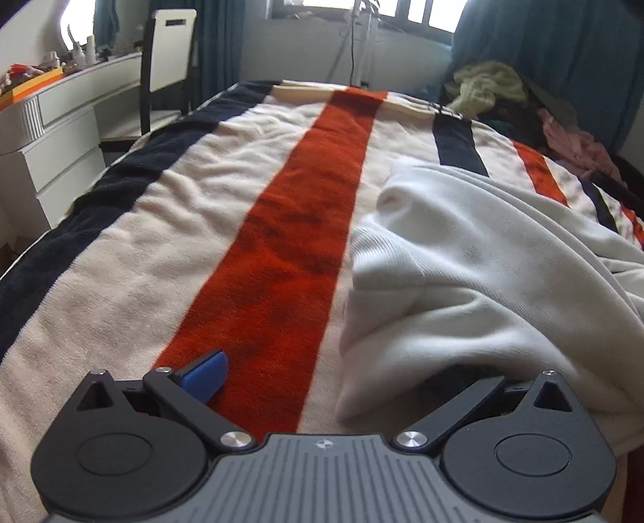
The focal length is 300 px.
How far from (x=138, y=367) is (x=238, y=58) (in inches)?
73.13

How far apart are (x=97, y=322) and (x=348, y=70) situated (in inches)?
66.10

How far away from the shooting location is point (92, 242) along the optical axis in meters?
0.206

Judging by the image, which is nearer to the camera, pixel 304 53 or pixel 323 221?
pixel 323 221

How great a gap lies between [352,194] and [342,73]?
57.54 inches

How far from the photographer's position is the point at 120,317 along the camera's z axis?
0.174m

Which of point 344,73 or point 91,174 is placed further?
point 344,73

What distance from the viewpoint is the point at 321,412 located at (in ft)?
0.544

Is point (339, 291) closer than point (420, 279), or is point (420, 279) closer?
point (420, 279)

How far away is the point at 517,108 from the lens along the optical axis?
3.432ft

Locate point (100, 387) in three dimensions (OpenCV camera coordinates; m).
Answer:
(-0.074, 0.035, 0.074)

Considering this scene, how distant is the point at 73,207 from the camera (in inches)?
9.23

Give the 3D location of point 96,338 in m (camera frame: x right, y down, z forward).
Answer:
(-0.155, 0.039, 0.157)

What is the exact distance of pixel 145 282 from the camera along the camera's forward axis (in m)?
0.199

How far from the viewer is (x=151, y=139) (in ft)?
1.075

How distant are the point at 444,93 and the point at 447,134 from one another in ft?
3.400

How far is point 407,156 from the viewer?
0.447 m

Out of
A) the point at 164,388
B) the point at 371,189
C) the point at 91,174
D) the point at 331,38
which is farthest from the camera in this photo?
the point at 331,38

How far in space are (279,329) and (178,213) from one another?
149mm

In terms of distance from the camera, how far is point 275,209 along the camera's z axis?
0.276m

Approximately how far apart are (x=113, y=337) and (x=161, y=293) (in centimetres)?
5.0

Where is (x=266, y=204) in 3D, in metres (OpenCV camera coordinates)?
(-0.057, -0.073, 0.278)

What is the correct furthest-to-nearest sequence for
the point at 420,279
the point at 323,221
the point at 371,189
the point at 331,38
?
1. the point at 331,38
2. the point at 371,189
3. the point at 323,221
4. the point at 420,279
